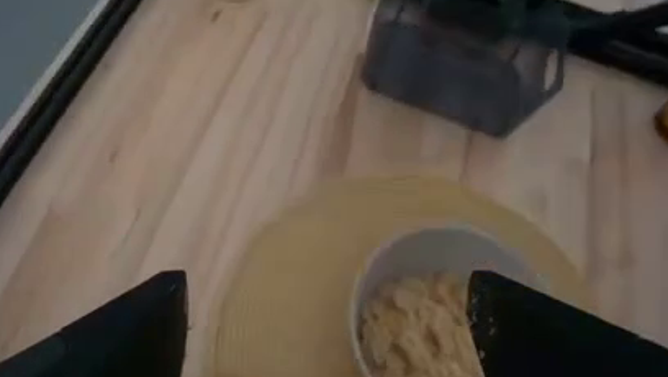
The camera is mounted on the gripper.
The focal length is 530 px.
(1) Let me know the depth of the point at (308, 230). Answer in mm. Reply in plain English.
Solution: The camera sees the point at (308, 230) at a depth of 476 millimeters.
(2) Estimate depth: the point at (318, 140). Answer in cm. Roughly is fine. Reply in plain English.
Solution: In camera coordinates, the point at (318, 140) has a depth of 53 centimeters.
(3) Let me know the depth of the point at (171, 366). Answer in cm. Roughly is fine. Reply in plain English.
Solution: The range from the camera to the point at (171, 366) is 9 centimeters.
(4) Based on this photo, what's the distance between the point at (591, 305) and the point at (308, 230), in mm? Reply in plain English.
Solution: The vector from the point at (591, 305) to the point at (308, 230) has a length of 272 millimeters.
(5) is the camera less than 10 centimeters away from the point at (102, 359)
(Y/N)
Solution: Y
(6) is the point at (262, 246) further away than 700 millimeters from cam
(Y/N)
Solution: N
